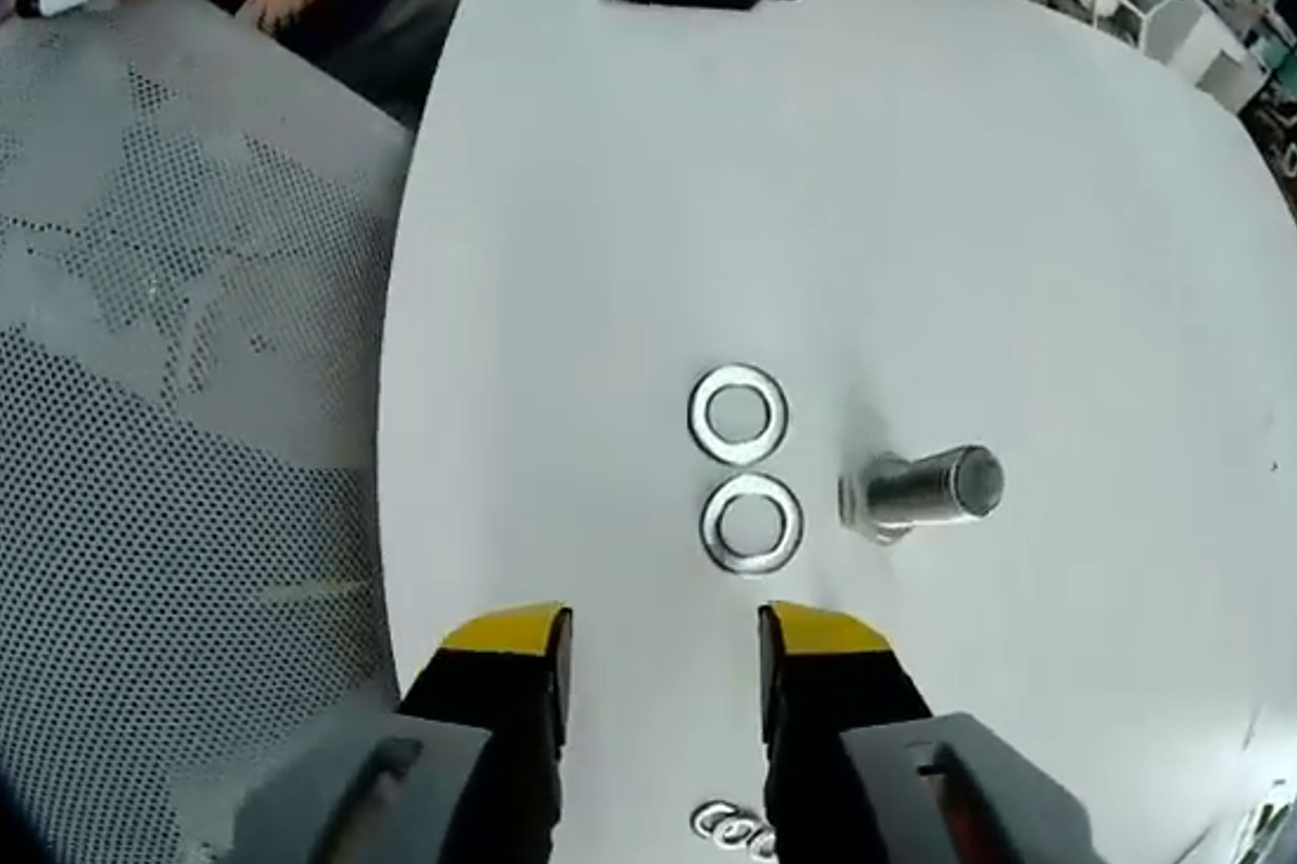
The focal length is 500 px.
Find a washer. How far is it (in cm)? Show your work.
Location: (735, 453)
Edge pixels: (739, 366), (739, 467)
Apparent size = 467 - 366 = 101 px
Real size ≈ 3.8 cm
Depth = focal length · real size / apparent size = 500 · 3.8 / 101 = 18.8 cm
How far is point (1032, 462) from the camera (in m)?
0.163
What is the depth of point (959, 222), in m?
0.197
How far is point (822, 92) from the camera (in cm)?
22.5
